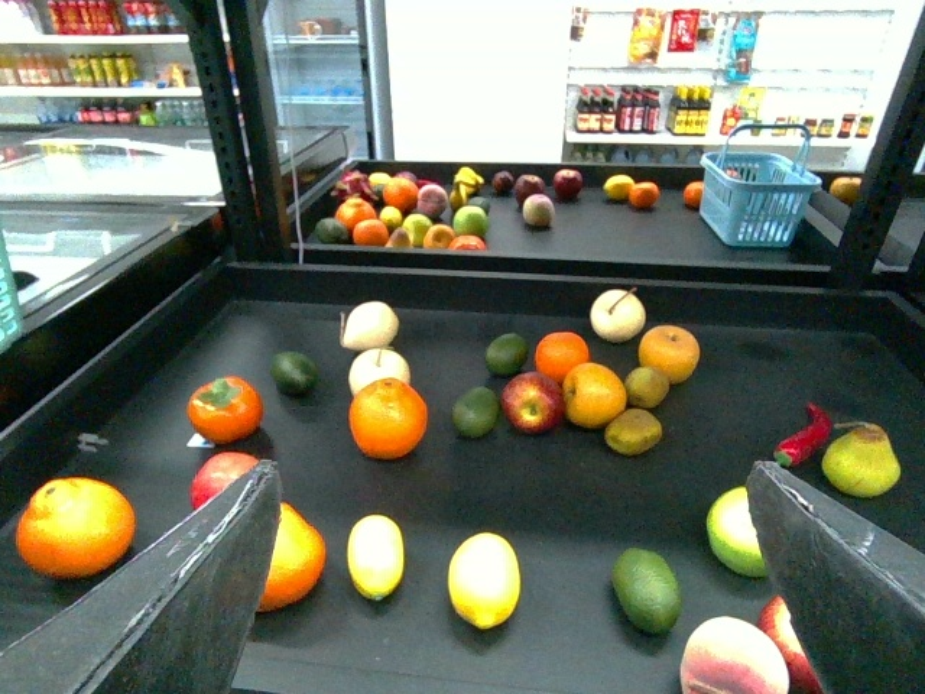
Work out which of the shelf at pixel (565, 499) and the slimmer yellow fruit at pixel (376, 557) is closer to the camera. Answer: slimmer yellow fruit
Is the breadth of the lemon smaller than 40 millimetres? Answer: No.
How wide does the hand have to open to take the slimmer yellow fruit at pixel (376, 557)? Answer in millimeters. Answer: 55
Tell me the actual length of the slimmer yellow fruit at pixel (376, 557). Answer in millimeters. Answer: 80
Width across the dark green fruit at pixel (645, 587), please. Answer in millimeters. Answer: 58
From this vantage point, how far off is the lemon? Answer in millimeters. Answer: 511
